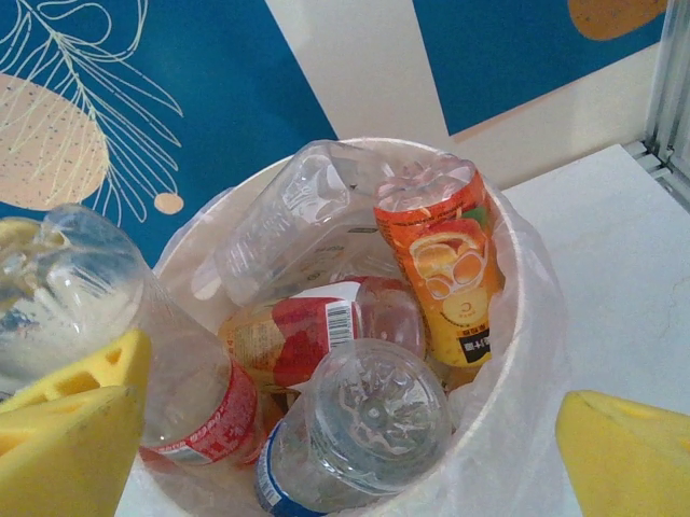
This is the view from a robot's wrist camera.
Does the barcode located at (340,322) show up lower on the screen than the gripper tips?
no
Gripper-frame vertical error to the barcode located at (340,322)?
6.6 cm down
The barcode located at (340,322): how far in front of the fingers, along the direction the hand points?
12.6 cm
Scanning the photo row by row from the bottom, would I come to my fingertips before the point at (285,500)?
no
